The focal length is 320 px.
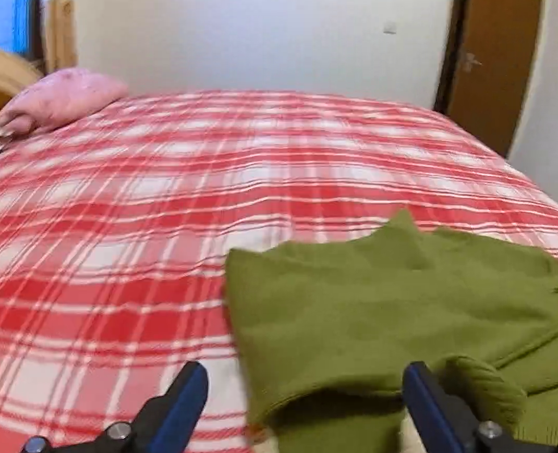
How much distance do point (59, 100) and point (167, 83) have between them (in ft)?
3.90

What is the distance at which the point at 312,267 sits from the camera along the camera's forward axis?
27.7cm

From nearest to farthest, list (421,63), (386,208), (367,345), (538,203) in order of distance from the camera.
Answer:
(367,345)
(386,208)
(538,203)
(421,63)

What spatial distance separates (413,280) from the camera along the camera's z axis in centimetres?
27.4

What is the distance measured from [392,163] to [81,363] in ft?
1.84

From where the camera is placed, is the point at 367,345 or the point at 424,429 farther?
the point at 367,345

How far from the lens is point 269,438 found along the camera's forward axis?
154mm

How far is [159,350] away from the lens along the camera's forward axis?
0.22 m

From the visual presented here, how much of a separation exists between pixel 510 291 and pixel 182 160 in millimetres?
525

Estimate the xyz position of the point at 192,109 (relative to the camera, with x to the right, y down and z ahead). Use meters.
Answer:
(-0.264, -0.362, 0.905)

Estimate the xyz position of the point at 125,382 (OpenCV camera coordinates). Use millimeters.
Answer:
(-112, 105, 188)

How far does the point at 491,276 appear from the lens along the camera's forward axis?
0.949 feet

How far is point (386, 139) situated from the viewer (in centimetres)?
71.3

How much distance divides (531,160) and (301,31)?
2.11 metres

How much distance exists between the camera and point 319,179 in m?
0.47

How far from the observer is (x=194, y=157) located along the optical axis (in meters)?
0.55

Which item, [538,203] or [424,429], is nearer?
[424,429]

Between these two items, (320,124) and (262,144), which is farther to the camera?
(320,124)

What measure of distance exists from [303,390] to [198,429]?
74 millimetres

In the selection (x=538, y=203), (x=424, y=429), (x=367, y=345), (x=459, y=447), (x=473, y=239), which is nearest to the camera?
(x=459, y=447)

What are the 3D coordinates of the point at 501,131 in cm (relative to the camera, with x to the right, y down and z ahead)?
(183.9, -90.7, 215.4)

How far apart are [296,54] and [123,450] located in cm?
227.4

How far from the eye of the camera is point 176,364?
20.5 centimetres
